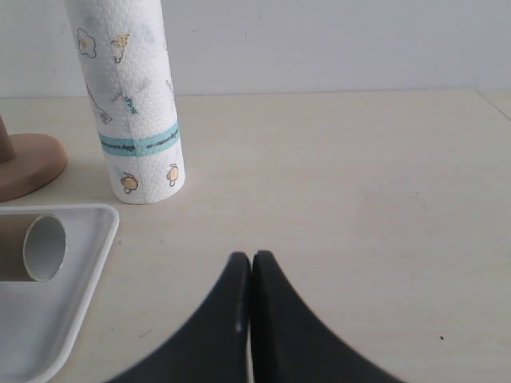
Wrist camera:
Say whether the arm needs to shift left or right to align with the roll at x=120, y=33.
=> Left.
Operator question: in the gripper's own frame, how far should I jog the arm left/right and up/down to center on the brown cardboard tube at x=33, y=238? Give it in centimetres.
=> 16 centimetres to the left, then 7 centimetres down.
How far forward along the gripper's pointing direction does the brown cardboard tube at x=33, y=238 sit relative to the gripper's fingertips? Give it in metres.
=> 0.16 metres.
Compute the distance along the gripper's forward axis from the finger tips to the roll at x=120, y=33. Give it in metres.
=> 0.25 metres.
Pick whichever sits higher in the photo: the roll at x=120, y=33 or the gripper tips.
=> The roll at x=120, y=33.
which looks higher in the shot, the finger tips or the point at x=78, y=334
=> The finger tips.
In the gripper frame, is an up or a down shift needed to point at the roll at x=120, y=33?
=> Up.
